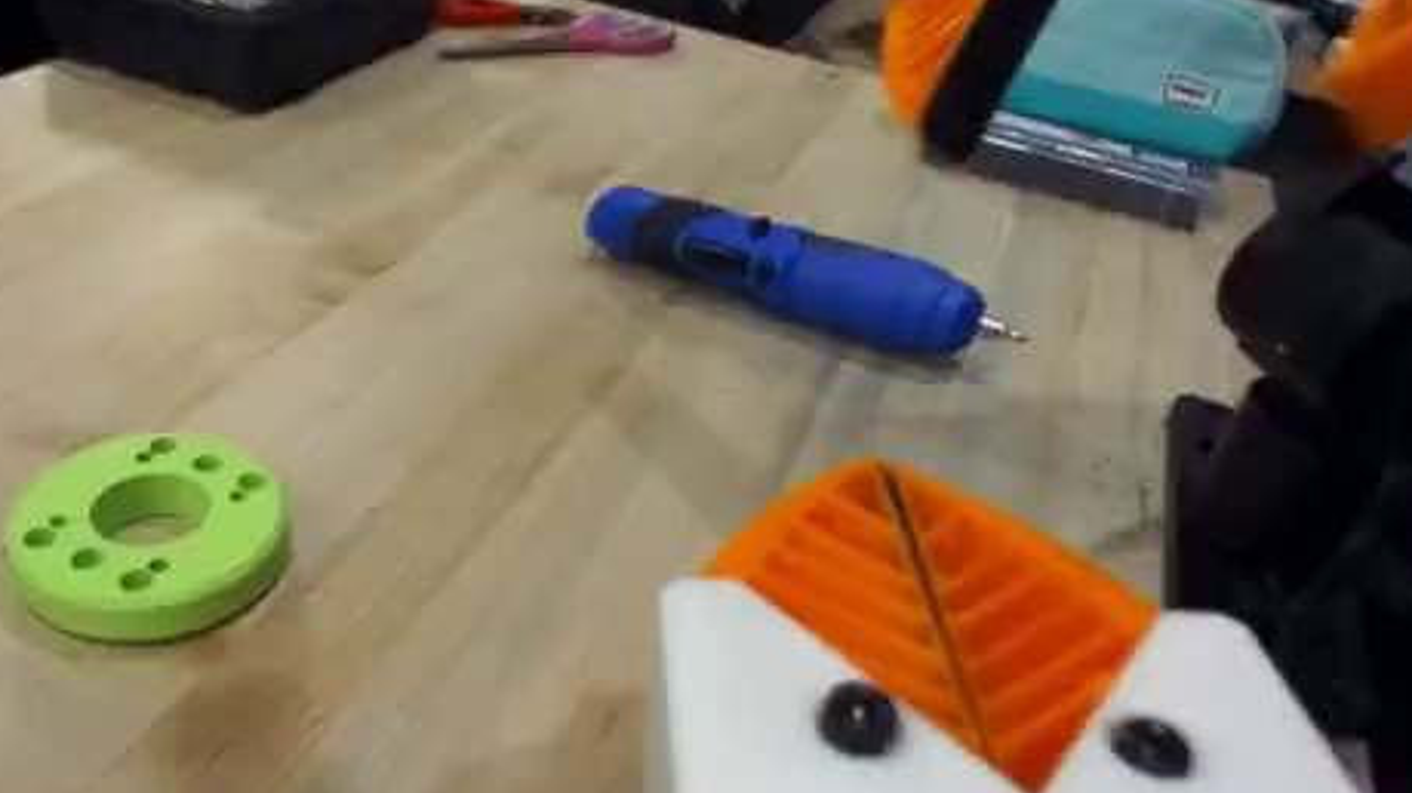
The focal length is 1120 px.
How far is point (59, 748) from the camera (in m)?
0.32
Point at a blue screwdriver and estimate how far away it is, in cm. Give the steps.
Location: (779, 268)
Edges: (586, 223), (1020, 337)
Apparent span = √((1020 − 586)² + (337 − 223)²) = 449 px
Real span ≈ 23.4 cm
Depth = focal length × real span ÷ apparent span = 1120 × 23.4 ÷ 449 = 58.4 cm
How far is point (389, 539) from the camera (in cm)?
41.0
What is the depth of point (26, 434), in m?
0.43
